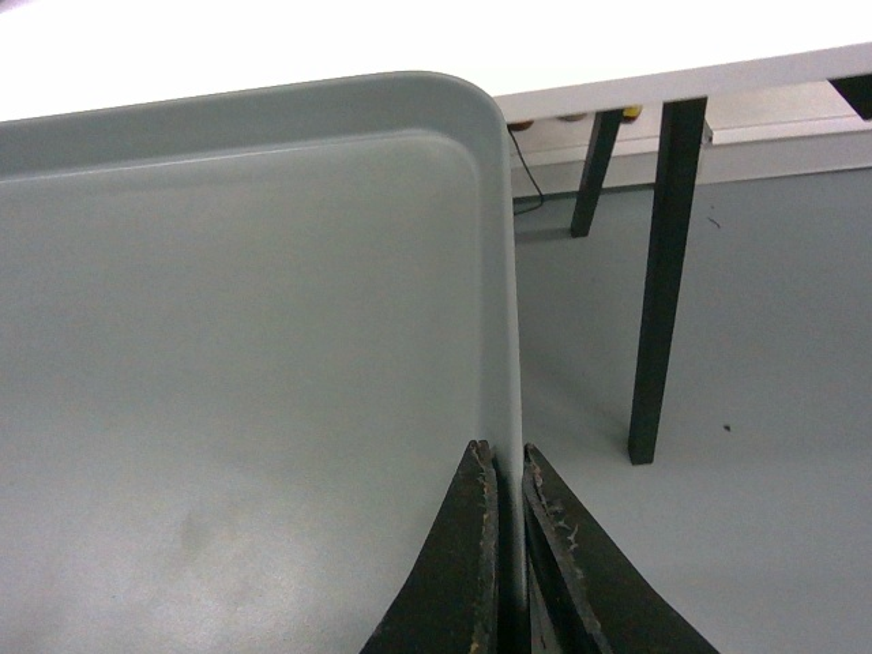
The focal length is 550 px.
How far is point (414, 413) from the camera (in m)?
0.117
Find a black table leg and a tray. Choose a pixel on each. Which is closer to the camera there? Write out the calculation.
Black table leg: at (683, 123), depth ≈ 58.4 cm
Tray: at (259, 326), depth ≈ 13.5 cm
Compare the depths: 13.5 < 58.4
Closer: tray
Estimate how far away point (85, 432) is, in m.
0.123
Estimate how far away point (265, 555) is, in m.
0.103
